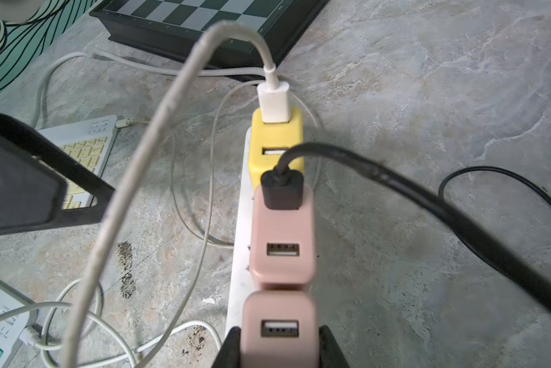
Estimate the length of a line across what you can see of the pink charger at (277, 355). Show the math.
Physical span ≈ 2.6 cm
Endpoints: (240, 355), (319, 355)
Span in pixels = 319 - 240 = 79 px
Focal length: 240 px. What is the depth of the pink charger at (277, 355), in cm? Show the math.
Distance from the camera = focal length * physical span / span in pixels = 240 * 2.6 / 79 = 7.9 cm
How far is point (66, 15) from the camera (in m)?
0.542
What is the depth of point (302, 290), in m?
0.098
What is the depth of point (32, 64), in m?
0.474
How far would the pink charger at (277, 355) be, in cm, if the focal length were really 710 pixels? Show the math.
Distance from the camera = focal length * physical span / span in pixels = 710 * 2.6 / 79 = 23.4 cm
